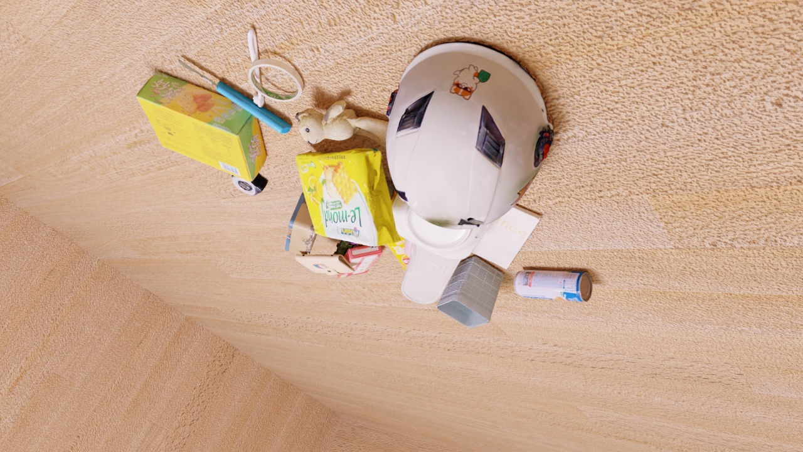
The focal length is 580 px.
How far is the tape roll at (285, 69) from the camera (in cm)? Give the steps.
Edges: (248, 79), (303, 80)
Actual size parallel to the image plane ≈ 8.6 cm
Size in pixels = sqrt((303 - 248)^2 + (80 - 79)^2) = 55 px
Depth = focal length * actual size / size in pixels = 580 * 8.6 / 55 = 90.7 cm
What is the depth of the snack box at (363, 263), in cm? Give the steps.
Edges: (338, 276), (382, 247)
Actual size parallel to the image plane ≈ 12.1 cm
Size in pixels = sqrt((382 - 338)^2 + (276 - 247)^2) = 53 px
Depth = focal length * actual size / size in pixels = 580 * 12.1 / 53 = 132.4 cm
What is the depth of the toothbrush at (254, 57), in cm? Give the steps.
Edges: (249, 29), (259, 107)
Actual size parallel to the image plane ≈ 12.6 cm
Size in pixels = sqrt((259 - 249)^2 + (107 - 29)^2) = 79 px
Depth = focal length * actual size / size in pixels = 580 * 12.6 / 79 = 92.5 cm
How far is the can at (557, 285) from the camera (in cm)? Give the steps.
Edges: (514, 284), (592, 286)
Actual size parallel to the image plane ≈ 14.4 cm
Size in pixels = sqrt((592 - 514)^2 + (286 - 284)^2) = 78 px
Depth = focal length * actual size / size in pixels = 580 * 14.4 / 78 = 107.1 cm
